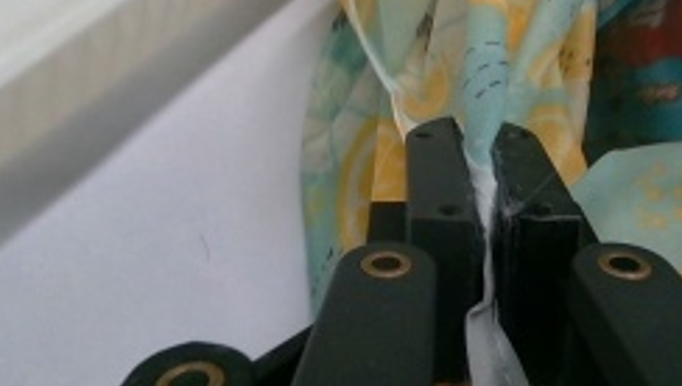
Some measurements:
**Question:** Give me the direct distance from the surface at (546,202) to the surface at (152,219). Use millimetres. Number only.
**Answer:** 93

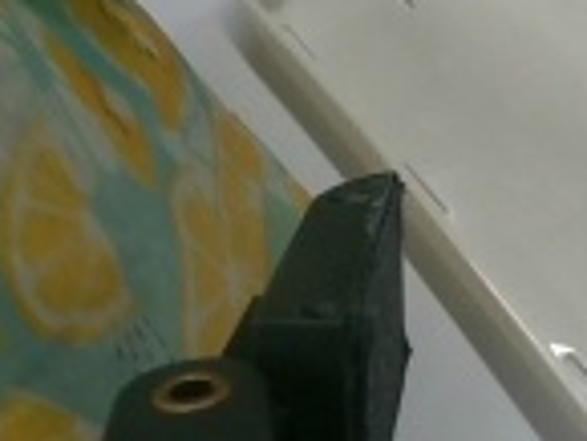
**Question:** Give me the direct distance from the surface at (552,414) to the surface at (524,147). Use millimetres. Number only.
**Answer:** 119

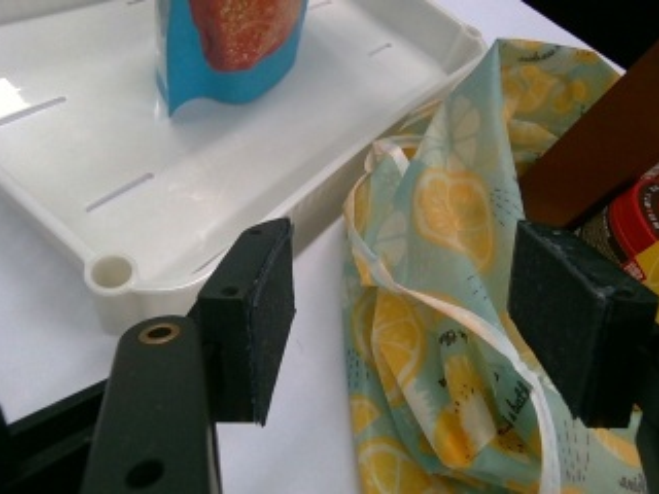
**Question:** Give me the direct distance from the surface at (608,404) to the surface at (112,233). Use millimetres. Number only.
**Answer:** 196

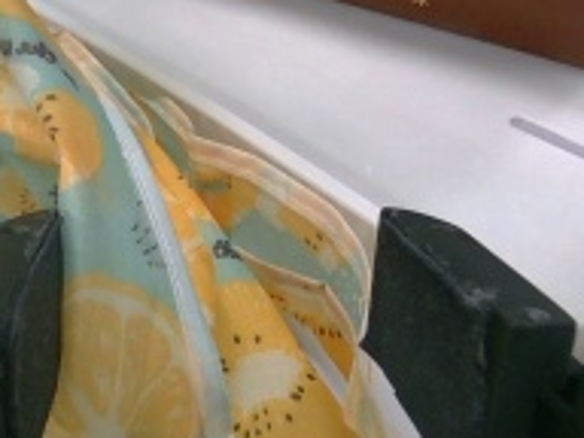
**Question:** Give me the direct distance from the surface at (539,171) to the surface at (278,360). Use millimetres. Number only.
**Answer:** 107

